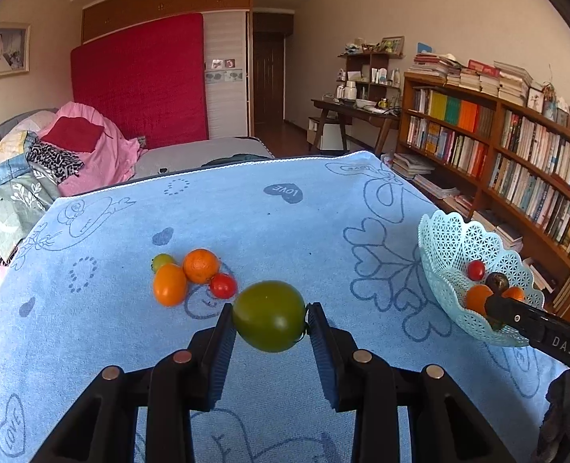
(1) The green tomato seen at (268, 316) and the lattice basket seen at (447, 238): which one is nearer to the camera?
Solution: green tomato
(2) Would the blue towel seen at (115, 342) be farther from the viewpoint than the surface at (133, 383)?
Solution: Yep.
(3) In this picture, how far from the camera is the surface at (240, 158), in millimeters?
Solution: 1047
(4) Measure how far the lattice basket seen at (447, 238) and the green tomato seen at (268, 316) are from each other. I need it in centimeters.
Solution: 30.7
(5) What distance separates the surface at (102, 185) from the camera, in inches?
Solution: 41.8
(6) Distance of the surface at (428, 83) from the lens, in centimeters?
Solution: 121.9
